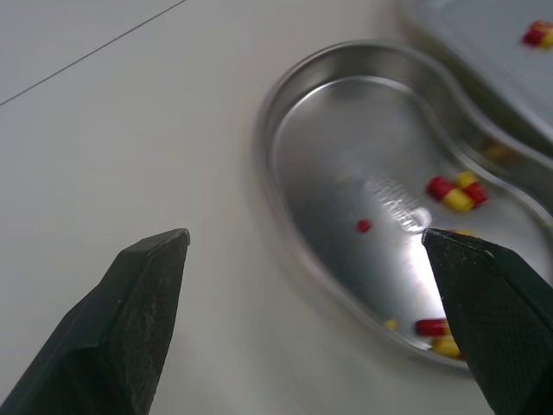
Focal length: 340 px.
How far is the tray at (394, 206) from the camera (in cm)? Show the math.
True span ~ 12.3 cm
Edge pixels: (323, 288), (478, 110)
Span in pixels = sqrt((478 - 323)**2 + (288 - 110)**2) = 236 px
Distance from the camera = focal length * true span / span in pixels = 340 * 12.3 / 236 = 17.7 cm
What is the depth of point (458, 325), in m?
0.083
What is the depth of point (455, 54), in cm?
19.0
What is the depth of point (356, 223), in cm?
17.9
